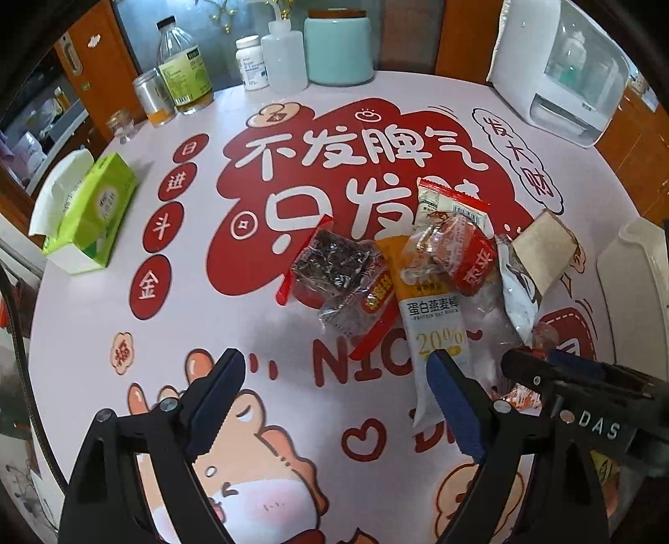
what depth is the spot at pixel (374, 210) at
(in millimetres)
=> around 212 millimetres
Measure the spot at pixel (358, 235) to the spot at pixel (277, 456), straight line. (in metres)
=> around 0.174 metres
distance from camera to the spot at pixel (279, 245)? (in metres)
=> around 0.201 metres
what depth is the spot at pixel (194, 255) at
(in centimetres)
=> around 20.2 centimetres
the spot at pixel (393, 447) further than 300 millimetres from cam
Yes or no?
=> no
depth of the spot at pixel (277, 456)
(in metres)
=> around 0.139 metres
